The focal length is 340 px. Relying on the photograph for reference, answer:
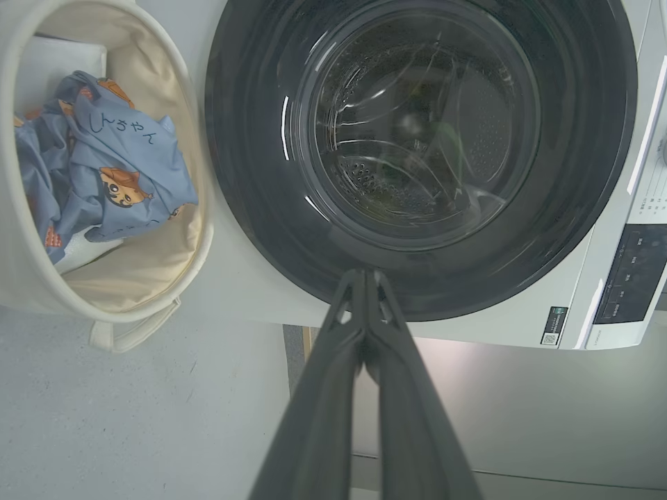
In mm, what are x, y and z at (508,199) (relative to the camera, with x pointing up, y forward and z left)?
(64, 412, -225)

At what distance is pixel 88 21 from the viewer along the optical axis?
337 mm

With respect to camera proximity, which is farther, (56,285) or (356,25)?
(356,25)

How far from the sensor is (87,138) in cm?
31.9

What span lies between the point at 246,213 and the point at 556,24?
42.6 centimetres

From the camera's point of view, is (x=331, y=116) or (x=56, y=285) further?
(x=331, y=116)

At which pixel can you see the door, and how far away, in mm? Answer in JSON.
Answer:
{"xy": [585, 138], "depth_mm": 350}

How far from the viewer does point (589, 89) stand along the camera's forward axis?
333 mm

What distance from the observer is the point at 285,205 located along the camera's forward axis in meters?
0.475

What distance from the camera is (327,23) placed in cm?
40.1

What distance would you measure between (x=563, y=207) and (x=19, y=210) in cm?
51.1

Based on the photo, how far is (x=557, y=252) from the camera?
1.288 ft

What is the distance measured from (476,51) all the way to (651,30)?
0.613ft

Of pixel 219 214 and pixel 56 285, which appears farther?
pixel 219 214

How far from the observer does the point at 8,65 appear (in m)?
0.239

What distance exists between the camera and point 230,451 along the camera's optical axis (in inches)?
42.60

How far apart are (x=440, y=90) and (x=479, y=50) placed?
0.206 ft

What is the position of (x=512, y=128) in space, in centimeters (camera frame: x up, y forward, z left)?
(15.2, 39.7, -22.3)
